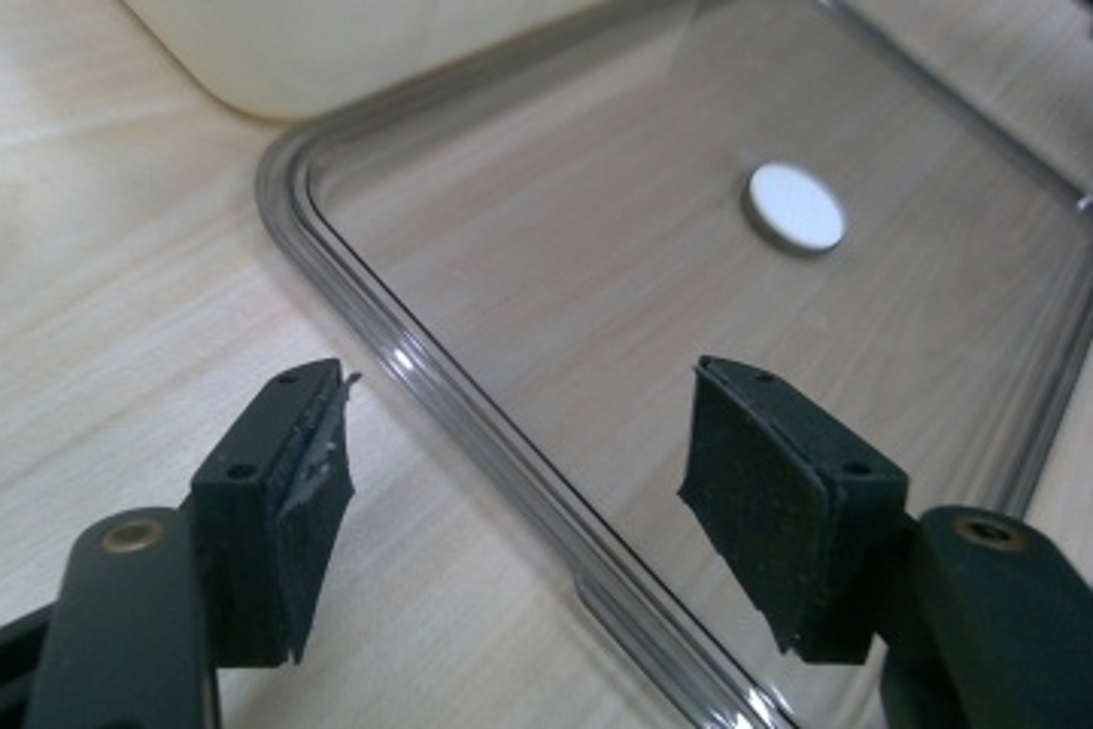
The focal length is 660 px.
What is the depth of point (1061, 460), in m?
0.202
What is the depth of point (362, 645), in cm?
12.8
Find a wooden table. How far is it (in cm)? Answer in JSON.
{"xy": [7, 274], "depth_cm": 14.2}
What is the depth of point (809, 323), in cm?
20.3
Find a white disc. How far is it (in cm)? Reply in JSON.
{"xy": [793, 208], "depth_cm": 22.3}
